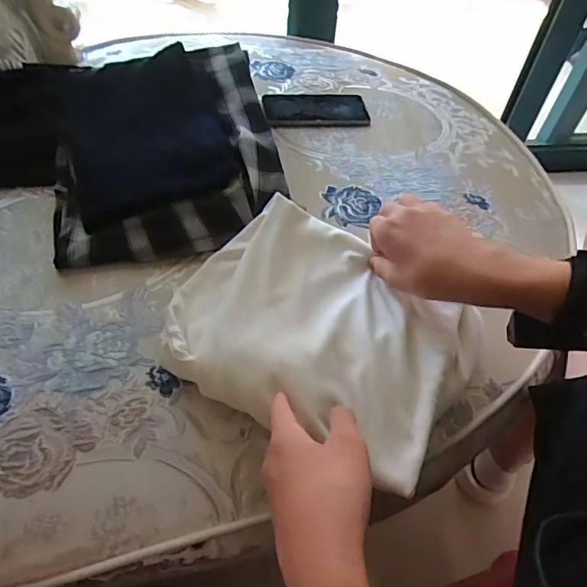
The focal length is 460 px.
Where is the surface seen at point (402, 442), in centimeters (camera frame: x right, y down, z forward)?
(8.8, 12.0, 37.5)

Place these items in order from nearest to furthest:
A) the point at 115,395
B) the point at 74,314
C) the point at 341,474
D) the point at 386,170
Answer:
1. the point at 341,474
2. the point at 115,395
3. the point at 74,314
4. the point at 386,170

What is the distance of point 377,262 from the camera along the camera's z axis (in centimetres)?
46.3

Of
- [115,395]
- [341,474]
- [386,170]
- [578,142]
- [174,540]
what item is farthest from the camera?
[578,142]

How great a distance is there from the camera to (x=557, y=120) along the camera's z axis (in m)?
1.32

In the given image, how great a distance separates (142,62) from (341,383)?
47.5 cm

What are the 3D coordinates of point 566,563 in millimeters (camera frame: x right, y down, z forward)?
(199, 198, 340)

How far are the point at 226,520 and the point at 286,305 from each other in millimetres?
189

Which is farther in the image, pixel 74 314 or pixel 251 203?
pixel 251 203

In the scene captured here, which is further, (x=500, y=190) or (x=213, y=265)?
(x=500, y=190)

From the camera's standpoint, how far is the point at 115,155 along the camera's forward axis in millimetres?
541

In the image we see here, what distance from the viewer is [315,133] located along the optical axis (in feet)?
2.19

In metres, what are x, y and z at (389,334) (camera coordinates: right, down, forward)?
(0.086, 0.037, 0.420)

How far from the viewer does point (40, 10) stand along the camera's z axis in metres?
0.77

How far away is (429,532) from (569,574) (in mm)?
454

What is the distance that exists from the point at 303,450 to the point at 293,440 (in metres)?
0.02

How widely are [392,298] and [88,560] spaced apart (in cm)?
33.4

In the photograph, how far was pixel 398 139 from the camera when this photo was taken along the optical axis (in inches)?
26.72

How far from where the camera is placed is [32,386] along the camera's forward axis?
41.0 cm

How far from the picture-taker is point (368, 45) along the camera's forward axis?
234.5 cm

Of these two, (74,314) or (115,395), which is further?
(74,314)

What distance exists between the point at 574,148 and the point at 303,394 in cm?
136.7

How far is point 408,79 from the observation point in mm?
813
